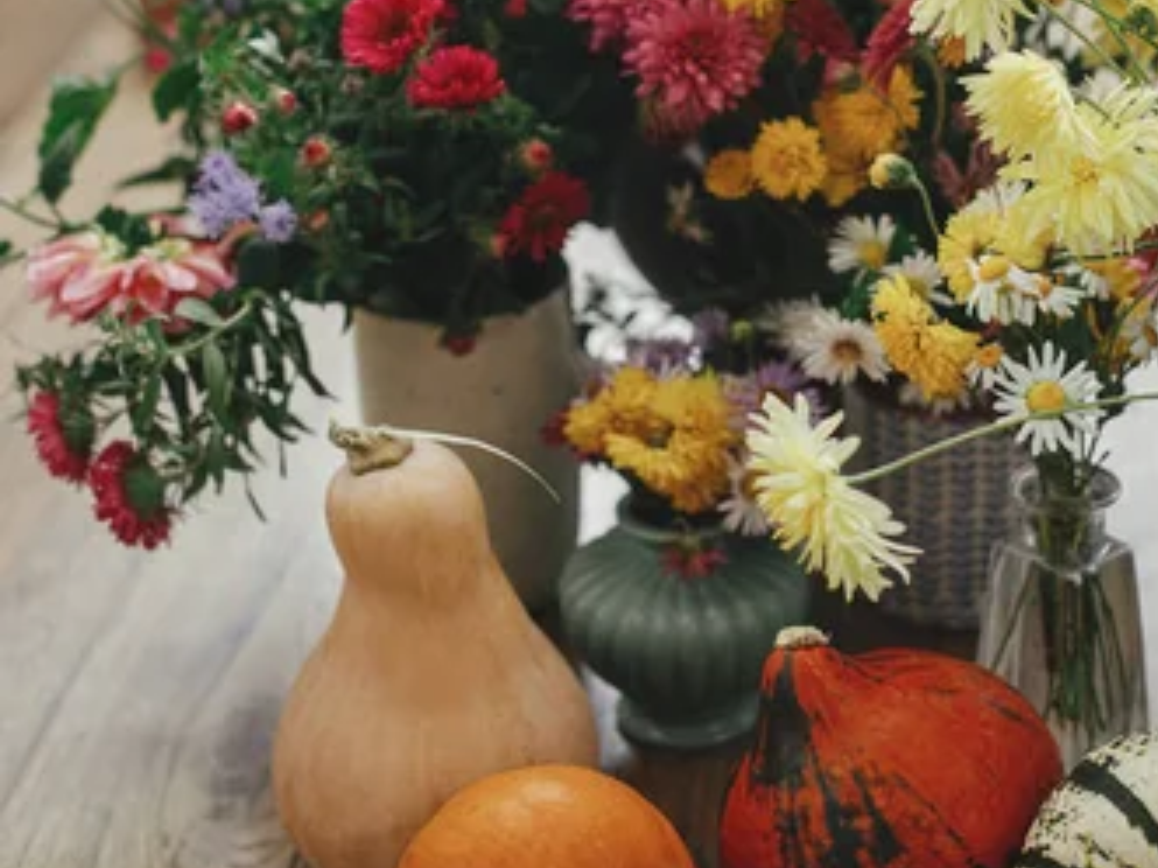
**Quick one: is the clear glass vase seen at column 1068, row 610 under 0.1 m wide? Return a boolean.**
True

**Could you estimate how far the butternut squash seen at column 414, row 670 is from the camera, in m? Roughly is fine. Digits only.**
1.6

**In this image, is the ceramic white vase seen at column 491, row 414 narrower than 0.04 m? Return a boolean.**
False

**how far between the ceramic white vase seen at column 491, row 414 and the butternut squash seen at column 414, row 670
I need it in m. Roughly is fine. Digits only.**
0.2

